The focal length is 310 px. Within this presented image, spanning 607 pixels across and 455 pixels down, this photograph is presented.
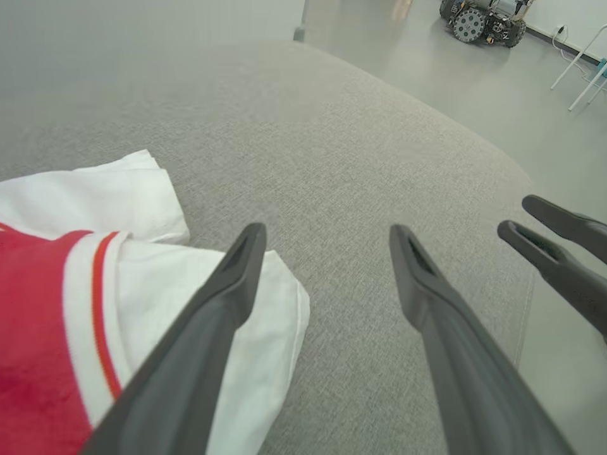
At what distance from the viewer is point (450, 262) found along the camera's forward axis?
25.3 cm

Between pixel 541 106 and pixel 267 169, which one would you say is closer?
pixel 267 169

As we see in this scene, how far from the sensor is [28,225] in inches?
6.25

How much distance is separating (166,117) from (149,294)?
0.688 ft

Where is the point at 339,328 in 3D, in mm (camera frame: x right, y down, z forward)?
(23, 62, 192)

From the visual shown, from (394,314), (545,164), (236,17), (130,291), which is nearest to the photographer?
(130,291)

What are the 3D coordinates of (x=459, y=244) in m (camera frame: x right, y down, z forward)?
(0.139, 0.015, 0.269)

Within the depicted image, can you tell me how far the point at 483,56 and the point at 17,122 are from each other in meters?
2.594

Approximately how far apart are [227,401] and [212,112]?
25.6 centimetres

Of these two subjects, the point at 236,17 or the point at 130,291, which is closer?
the point at 130,291

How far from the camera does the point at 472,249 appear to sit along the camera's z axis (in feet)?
0.887

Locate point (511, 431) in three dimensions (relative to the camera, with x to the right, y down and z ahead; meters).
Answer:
(0.034, 0.034, 0.048)

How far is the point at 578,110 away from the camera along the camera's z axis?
176.8 cm

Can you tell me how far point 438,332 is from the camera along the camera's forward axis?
0.069m

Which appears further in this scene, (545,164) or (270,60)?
(545,164)

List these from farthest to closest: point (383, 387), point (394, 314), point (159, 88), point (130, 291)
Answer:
point (159, 88)
point (394, 314)
point (383, 387)
point (130, 291)

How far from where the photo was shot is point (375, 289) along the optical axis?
0.216m

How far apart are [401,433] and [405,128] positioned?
32.2cm

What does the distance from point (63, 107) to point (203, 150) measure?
0.134 metres

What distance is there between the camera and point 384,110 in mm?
391

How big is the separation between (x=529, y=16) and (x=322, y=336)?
3.928 metres

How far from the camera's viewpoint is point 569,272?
125 millimetres

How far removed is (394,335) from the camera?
200 mm
